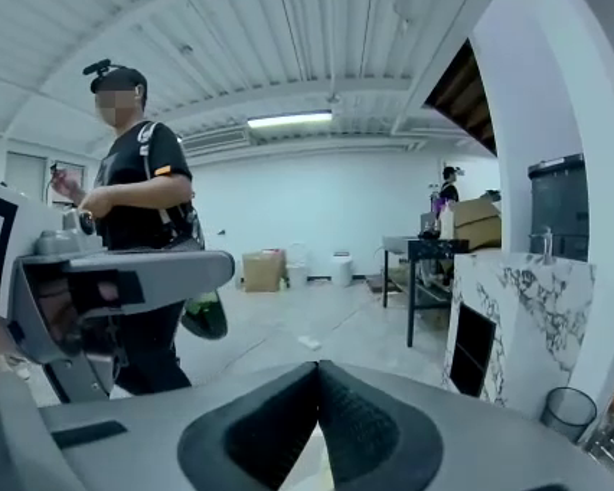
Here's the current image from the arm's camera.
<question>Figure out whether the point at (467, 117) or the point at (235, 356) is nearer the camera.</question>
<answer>The point at (235, 356)</answer>
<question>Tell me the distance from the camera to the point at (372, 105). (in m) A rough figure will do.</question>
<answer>3.0 metres</answer>
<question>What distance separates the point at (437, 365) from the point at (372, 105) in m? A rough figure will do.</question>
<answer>3.5 metres</answer>
